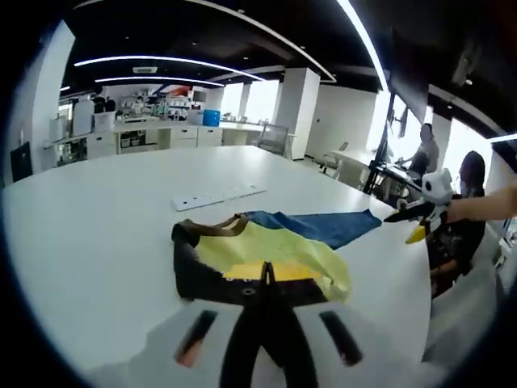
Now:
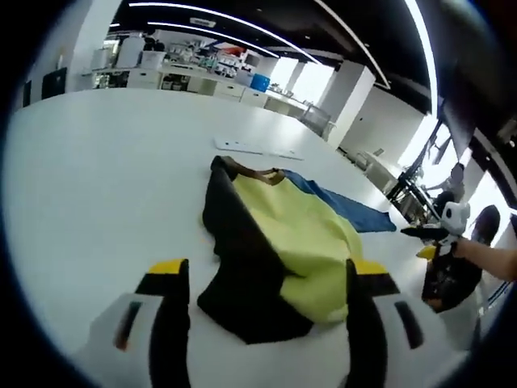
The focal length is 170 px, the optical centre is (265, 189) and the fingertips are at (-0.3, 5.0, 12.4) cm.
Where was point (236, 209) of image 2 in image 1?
[203, 276]
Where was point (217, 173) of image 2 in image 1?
[178, 244]
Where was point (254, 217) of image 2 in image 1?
[222, 276]
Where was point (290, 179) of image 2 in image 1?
[254, 221]
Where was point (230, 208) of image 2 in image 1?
[197, 276]
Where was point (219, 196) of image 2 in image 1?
[185, 267]
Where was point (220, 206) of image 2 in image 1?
[188, 277]
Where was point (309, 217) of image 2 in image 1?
[282, 253]
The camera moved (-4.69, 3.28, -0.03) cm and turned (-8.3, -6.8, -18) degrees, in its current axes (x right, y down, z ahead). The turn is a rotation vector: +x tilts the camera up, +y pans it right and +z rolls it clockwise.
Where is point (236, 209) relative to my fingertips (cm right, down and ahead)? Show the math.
In image 1: (203, 276)
Lens distortion: too large to triangulate
Depth ≈ 21.0 cm
Right of the camera ≈ -3.7 cm
Down from the camera ≈ 2.6 cm
From the fingertips = (right, down, depth) - fingertips = (-3.7, 2.6, 21.0) - (-0.3, 5.0, 12.4) = (-3.4, -2.4, 8.6) cm
If I closed now, would that point be between the fingertips? no
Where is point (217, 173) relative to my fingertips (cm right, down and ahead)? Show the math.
In image 1: (178, 244)
Lens distortion: too large to triangulate
Depth ≈ 27.2 cm
Right of the camera ≈ -7.9 cm
Down from the camera ≈ -2.6 cm
From the fingertips = (right, down, depth) - fingertips = (-7.9, -2.6, 27.2) - (-0.3, 5.0, 12.4) = (-7.6, -7.6, 14.8) cm
If I closed now, would that point be between the fingertips? no
